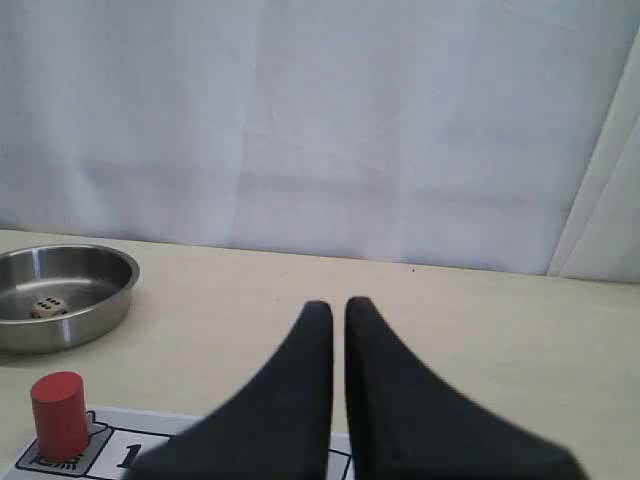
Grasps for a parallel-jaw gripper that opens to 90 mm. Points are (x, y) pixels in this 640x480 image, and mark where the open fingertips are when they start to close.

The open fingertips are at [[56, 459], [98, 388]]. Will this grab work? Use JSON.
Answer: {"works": true}

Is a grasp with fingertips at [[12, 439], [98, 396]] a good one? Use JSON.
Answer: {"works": true}

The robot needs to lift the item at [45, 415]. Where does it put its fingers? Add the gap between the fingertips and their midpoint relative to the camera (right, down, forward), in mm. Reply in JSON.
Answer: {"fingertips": [[17, 431], [101, 409]], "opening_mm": 56, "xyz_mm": [-191, 148, 368]}

